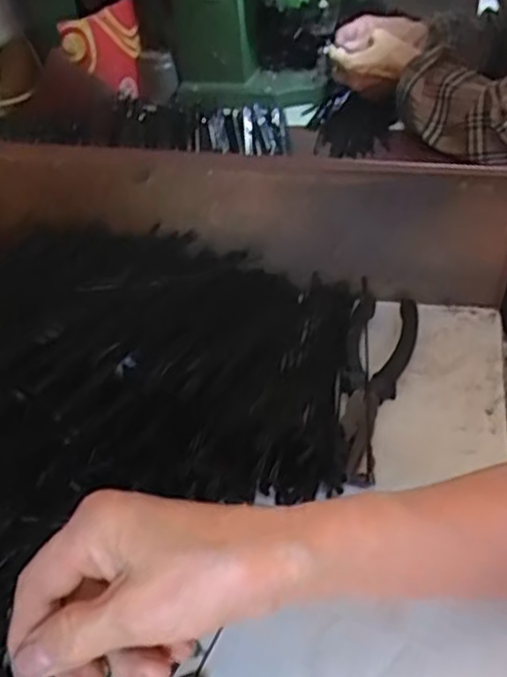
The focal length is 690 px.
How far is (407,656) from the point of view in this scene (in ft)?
1.09

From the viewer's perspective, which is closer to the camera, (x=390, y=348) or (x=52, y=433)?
(x=52, y=433)

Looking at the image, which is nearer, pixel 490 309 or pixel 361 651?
pixel 361 651

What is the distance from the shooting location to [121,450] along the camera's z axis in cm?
39.7

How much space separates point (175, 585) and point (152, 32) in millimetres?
877

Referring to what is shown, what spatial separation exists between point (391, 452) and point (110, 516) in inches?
8.63

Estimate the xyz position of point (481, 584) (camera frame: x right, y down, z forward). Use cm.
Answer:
(10.2, 11.1, 29.9)

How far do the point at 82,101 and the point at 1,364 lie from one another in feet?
1.61

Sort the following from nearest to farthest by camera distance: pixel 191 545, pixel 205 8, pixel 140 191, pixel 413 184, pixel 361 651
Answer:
pixel 191 545, pixel 361 651, pixel 413 184, pixel 140 191, pixel 205 8

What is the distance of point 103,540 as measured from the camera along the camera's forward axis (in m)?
0.26

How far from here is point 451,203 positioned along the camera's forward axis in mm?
515

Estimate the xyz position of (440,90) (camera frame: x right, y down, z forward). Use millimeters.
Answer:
(221, -292, 809)

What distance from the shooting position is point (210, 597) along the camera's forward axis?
251 mm

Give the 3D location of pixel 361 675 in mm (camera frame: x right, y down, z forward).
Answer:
(53, 164, 327)

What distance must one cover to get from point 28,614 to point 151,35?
863 mm

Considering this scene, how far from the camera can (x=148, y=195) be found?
571mm

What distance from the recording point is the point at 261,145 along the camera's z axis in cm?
81.0

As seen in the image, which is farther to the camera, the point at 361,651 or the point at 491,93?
the point at 491,93

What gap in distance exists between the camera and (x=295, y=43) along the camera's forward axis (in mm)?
1048

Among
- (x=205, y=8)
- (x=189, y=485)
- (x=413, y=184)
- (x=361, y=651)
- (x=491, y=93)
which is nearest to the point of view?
(x=361, y=651)

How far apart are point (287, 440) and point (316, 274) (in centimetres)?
19.8

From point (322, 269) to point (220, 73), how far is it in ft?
1.62

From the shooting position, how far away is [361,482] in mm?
416
